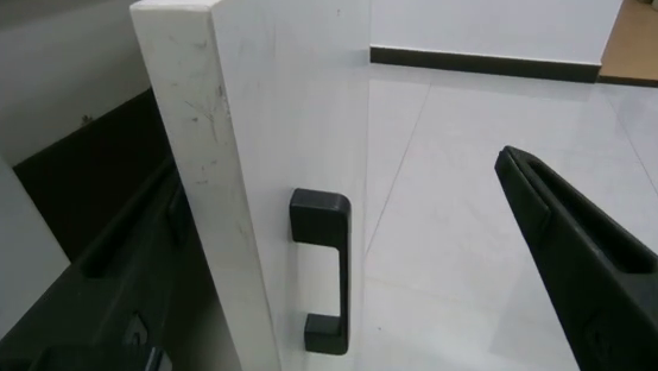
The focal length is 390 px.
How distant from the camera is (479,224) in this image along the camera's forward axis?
0.928 metres

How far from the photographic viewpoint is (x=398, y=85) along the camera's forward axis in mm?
1471

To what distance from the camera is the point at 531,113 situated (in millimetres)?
1318

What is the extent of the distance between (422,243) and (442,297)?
5.60 inches

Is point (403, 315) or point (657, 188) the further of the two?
point (657, 188)

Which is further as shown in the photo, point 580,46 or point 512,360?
point 580,46

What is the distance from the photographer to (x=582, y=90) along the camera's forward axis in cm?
145.4

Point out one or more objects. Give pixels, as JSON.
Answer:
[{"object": "black handle", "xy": [326, 270]}]

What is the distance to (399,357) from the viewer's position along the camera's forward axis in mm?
682

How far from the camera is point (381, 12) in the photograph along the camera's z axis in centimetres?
161.6

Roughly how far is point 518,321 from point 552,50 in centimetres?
122.4

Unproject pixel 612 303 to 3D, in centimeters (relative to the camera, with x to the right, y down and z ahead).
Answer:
(5.6, 2.4, 7.8)

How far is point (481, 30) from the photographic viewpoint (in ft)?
5.080

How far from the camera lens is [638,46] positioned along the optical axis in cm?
173.7

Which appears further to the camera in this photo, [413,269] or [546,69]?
[546,69]

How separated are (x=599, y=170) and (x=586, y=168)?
0.033 m

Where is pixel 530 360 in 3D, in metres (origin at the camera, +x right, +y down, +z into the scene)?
(0.355, 0.310, 0.689)

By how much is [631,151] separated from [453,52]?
0.734 metres
